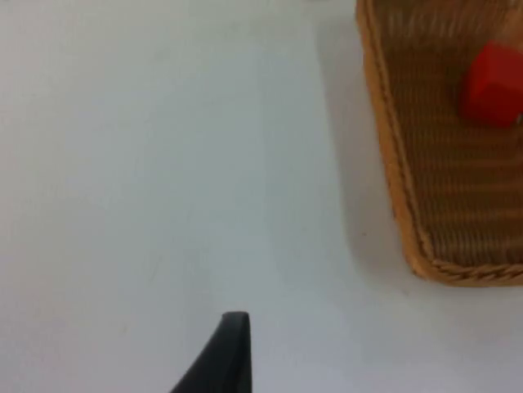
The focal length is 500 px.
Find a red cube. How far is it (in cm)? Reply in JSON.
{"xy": [492, 84], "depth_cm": 46.9}
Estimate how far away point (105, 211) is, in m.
0.441
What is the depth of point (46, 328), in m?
0.389
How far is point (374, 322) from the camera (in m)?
0.417
